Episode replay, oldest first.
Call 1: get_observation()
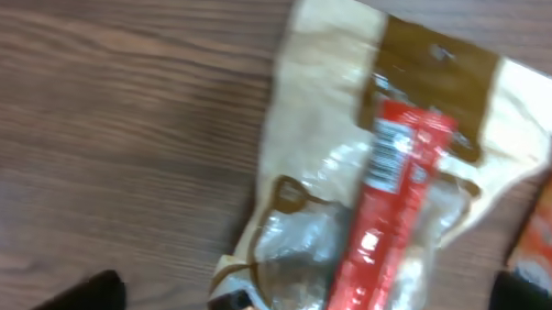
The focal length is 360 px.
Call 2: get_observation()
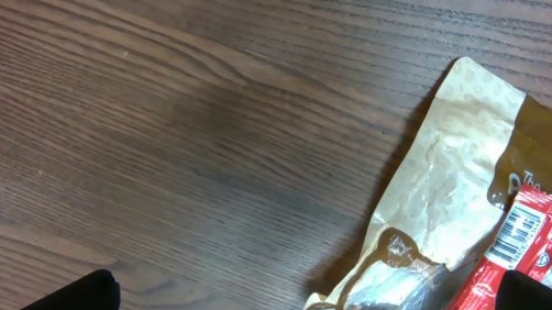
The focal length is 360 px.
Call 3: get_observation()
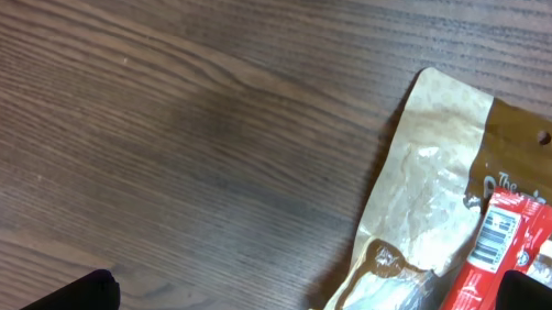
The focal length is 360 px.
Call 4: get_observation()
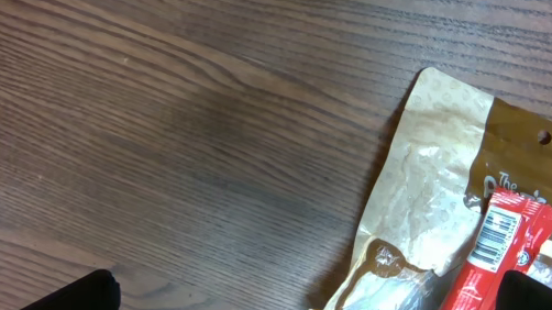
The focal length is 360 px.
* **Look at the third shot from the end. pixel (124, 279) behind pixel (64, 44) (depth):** 38 millimetres.
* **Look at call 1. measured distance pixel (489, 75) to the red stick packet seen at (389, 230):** 98 millimetres.
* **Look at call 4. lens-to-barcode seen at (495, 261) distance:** 172 millimetres.
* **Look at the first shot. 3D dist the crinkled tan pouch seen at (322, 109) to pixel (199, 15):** 85 millimetres.
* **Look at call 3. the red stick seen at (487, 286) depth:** 175 millimetres.
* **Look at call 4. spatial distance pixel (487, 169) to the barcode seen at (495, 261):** 48 millimetres.
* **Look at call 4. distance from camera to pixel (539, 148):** 187 millimetres.
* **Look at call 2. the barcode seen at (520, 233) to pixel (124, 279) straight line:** 251 millimetres.
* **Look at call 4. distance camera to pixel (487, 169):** 187 millimetres.
